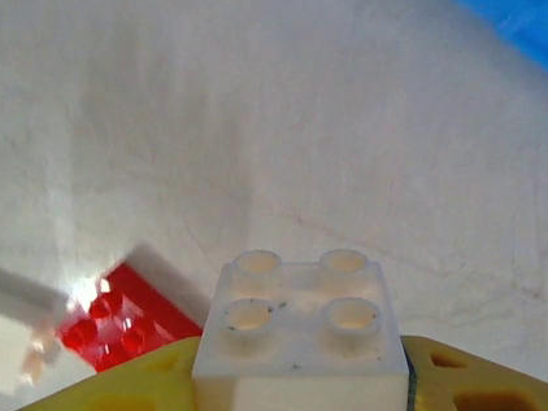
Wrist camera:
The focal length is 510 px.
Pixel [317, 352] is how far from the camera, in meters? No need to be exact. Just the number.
0.08

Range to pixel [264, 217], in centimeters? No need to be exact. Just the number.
20

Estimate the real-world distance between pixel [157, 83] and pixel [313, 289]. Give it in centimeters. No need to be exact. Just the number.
13

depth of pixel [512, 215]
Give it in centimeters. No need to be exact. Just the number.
19

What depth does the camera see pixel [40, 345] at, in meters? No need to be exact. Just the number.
0.21

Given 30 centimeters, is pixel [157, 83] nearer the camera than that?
Yes.

